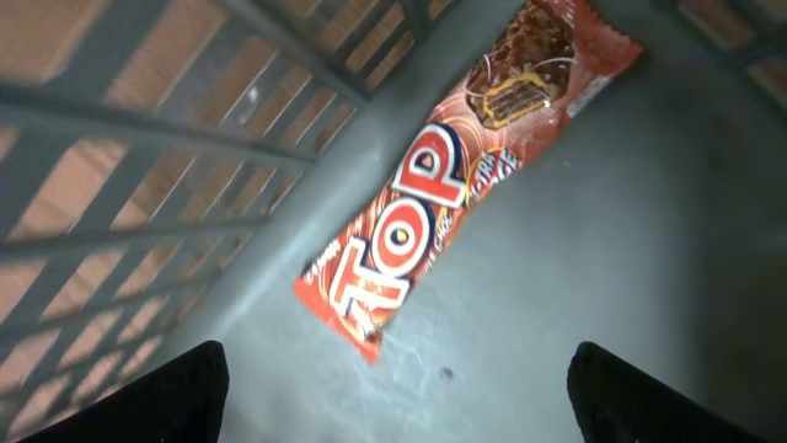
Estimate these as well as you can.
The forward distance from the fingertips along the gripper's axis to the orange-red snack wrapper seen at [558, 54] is 0.101 meters.
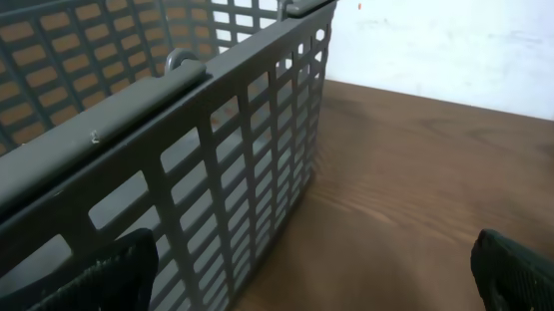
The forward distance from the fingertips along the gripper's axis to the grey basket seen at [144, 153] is 0.032 meters.
